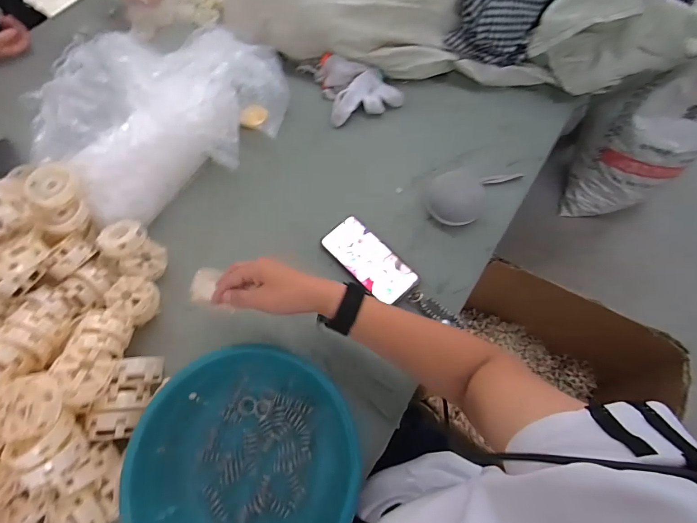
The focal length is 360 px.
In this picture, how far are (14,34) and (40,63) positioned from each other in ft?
0.214

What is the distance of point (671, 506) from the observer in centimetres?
15.8

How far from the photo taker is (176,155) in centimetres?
60.7

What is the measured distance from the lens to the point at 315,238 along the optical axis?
2.079 ft

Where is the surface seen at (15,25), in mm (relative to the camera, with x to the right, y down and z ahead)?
(-756, -533, 787)

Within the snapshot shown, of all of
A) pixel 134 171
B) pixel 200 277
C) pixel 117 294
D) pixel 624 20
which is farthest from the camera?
pixel 624 20

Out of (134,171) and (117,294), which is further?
(134,171)

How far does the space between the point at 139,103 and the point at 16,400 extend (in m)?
0.468

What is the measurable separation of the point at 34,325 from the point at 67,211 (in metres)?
0.193

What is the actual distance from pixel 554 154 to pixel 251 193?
1370 millimetres

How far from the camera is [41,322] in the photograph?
1.439ft

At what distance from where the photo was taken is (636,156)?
3.873 ft

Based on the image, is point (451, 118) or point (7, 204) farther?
point (451, 118)

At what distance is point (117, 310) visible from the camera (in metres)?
0.496

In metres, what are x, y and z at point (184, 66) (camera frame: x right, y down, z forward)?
(-0.300, -0.355, 0.643)

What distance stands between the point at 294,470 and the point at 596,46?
884mm

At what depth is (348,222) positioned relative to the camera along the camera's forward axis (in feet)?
2.044

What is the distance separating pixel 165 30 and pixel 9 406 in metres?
0.861

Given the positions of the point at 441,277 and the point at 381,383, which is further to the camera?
the point at 441,277

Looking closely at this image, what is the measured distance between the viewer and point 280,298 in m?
0.386

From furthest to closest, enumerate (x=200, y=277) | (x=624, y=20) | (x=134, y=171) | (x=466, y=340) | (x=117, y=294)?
(x=624, y=20)
(x=134, y=171)
(x=117, y=294)
(x=200, y=277)
(x=466, y=340)

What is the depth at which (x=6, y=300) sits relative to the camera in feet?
1.536

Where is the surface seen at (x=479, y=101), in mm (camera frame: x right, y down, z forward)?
(270, -331, 749)
